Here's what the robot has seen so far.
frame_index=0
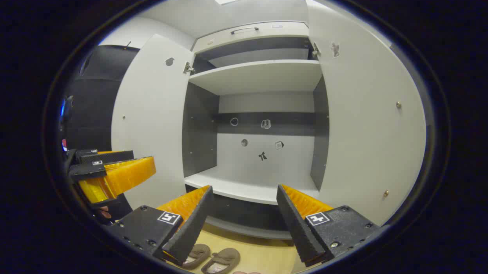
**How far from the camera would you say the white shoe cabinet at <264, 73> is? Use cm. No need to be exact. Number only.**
37

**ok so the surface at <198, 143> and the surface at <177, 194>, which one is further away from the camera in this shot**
surface at <198, 143>

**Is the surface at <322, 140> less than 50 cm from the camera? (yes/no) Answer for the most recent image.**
Yes

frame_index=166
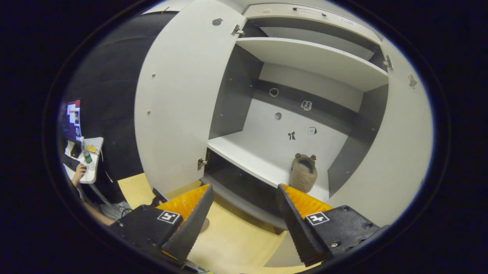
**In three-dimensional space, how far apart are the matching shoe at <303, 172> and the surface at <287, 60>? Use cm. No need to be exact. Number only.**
46

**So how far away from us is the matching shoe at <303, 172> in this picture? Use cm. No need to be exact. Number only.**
27

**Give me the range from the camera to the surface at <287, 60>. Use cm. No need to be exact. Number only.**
39

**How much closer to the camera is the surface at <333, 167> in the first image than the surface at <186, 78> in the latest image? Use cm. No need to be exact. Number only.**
6

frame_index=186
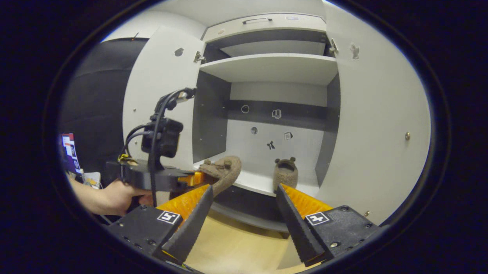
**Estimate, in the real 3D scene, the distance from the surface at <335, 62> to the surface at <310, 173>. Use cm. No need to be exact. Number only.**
48

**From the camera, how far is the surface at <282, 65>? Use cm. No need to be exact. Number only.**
33

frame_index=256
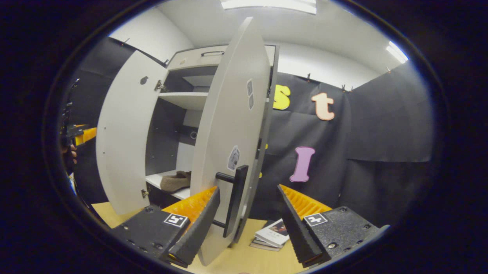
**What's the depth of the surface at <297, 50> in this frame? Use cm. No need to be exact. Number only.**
107

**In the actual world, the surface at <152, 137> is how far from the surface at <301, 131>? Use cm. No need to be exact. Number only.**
87

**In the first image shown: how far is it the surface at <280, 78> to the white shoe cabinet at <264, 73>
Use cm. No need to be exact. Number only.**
7

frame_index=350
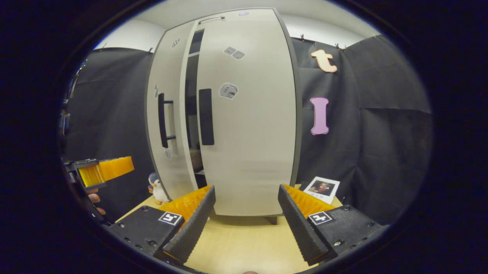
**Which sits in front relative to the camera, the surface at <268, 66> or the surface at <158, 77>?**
surface at <268, 66>

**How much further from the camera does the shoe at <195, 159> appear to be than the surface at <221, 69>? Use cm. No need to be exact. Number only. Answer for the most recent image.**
6

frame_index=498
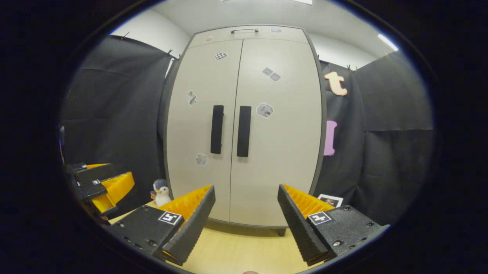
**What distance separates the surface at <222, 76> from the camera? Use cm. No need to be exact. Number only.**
32

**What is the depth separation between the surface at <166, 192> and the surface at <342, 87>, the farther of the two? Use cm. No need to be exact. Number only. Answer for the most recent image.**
20

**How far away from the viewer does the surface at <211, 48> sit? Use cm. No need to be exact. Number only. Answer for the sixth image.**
32

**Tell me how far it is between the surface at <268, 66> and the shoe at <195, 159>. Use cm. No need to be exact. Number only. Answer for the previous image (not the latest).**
32

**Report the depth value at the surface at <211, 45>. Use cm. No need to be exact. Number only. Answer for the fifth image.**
25

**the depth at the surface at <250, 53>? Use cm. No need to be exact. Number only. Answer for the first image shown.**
43

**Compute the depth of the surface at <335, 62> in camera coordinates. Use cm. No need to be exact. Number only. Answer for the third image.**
20

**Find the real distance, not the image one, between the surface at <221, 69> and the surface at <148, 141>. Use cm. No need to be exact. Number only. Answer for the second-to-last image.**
38

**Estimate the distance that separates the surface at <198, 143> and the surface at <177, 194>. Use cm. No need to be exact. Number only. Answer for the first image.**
26

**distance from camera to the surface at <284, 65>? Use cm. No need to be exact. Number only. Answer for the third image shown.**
33

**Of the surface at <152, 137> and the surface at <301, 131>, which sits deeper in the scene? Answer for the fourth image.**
surface at <301, 131>

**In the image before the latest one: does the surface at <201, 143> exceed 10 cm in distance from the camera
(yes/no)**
Yes

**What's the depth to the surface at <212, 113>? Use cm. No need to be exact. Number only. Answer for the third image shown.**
56

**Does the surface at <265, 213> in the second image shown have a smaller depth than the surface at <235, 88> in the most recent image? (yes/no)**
No

